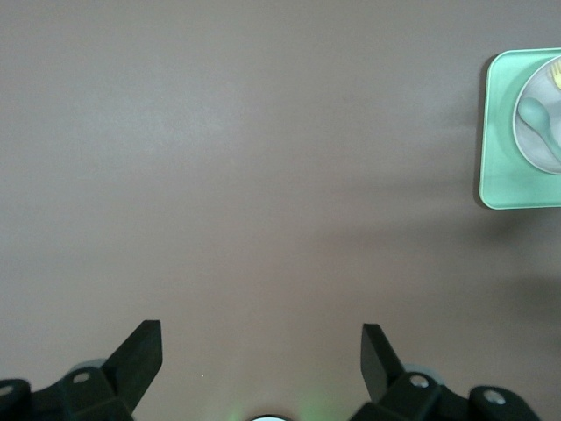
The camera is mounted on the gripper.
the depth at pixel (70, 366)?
677 millimetres
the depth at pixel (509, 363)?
668 millimetres
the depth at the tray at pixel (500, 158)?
592 millimetres
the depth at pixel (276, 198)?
613 millimetres
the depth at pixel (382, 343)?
129 millimetres
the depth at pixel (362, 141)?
594 millimetres
